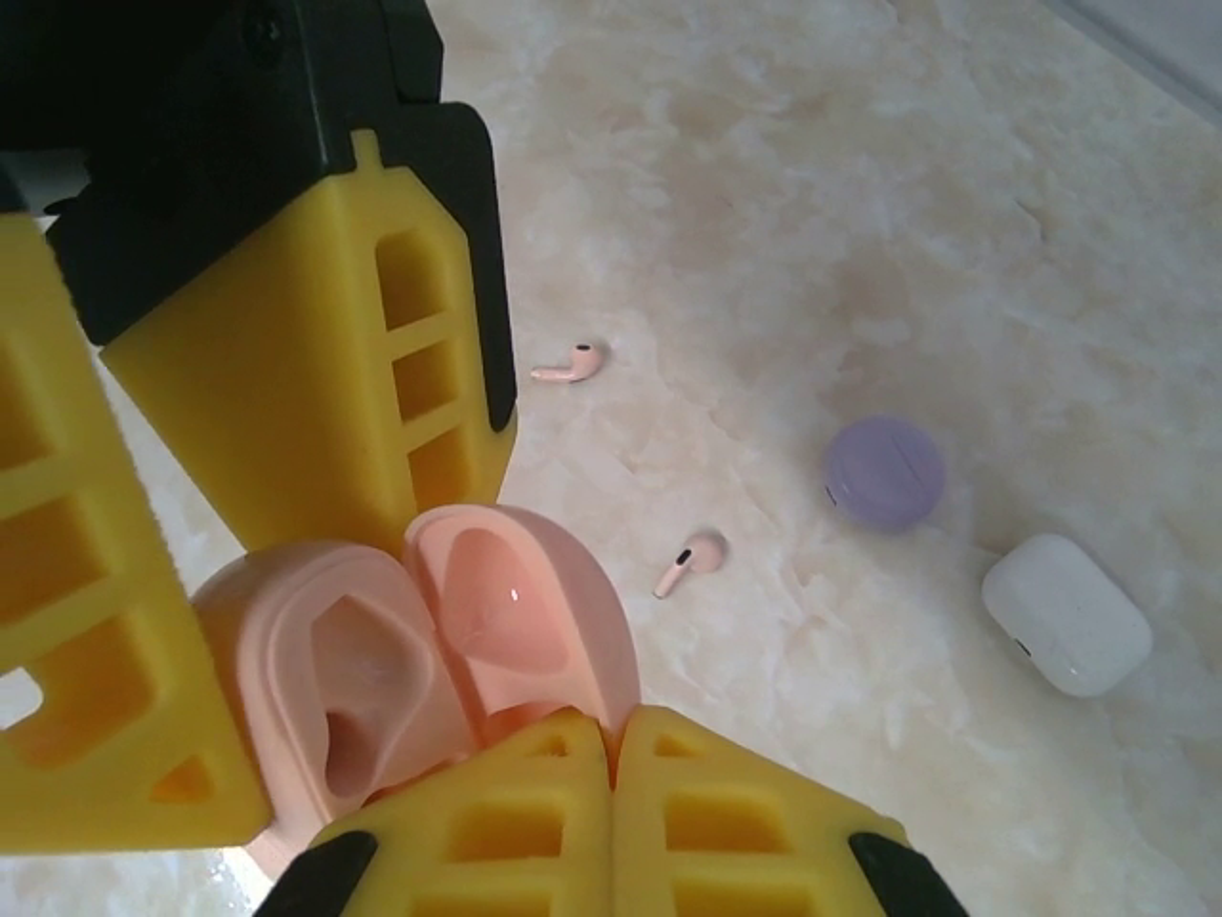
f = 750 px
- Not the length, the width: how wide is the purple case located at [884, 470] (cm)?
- Around 4.8cm
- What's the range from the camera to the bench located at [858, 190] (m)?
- Around 0.380m
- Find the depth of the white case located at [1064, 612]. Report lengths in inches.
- Around 11.2in
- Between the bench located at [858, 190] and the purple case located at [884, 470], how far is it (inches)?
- Around 6.3in
